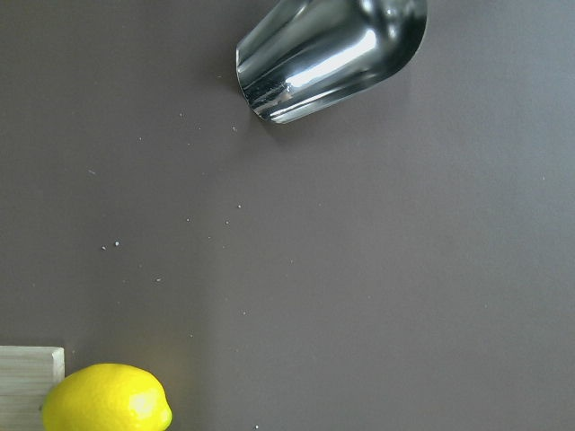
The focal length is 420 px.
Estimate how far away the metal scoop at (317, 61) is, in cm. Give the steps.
Real size: about 13.1 cm
Endpoints: (235, 61), (409, 61)
Apparent size = 409 - 235 = 174 px
Depth = focal length * real size / apparent size = 420 * 13.1 / 174 = 31.6 cm
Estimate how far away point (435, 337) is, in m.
0.35
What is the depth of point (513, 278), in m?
0.35
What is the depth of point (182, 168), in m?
0.34
